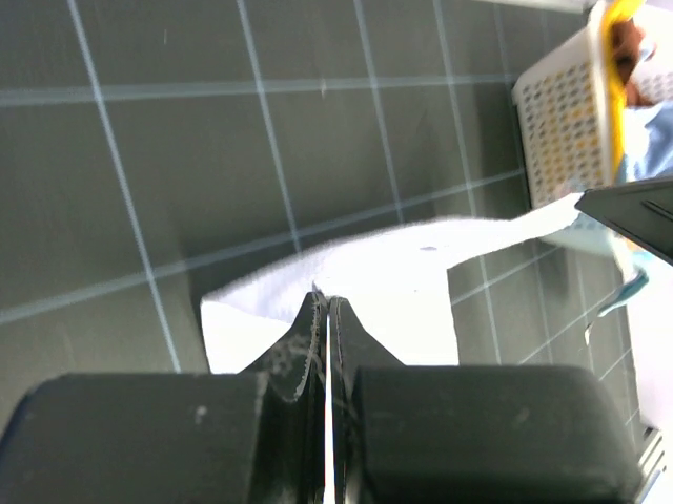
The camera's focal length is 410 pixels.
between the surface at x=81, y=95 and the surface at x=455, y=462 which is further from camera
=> The surface at x=81, y=95.
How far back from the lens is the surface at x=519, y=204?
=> 48.2 centimeters.
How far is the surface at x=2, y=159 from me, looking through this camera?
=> 20.9 centimeters.
